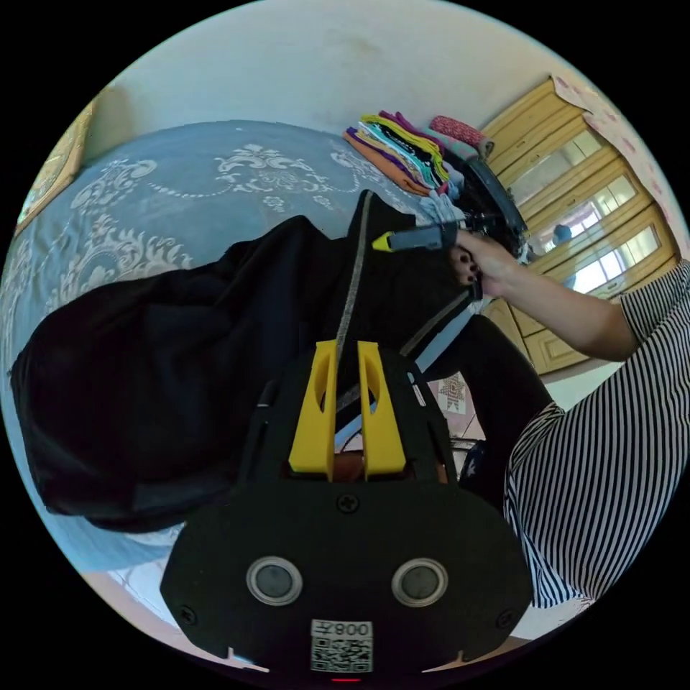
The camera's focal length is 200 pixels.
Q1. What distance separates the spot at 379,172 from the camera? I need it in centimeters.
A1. 80.2 centimeters, roughly.

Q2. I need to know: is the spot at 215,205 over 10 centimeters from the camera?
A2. Yes

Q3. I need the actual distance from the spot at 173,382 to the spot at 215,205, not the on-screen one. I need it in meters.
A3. My estimate is 0.408 meters.

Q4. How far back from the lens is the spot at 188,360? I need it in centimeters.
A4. Roughly 22.5 centimeters.

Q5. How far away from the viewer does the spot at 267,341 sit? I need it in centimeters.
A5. Maybe 28.8 centimeters.

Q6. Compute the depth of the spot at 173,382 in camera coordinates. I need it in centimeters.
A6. It's about 20.6 centimeters away.

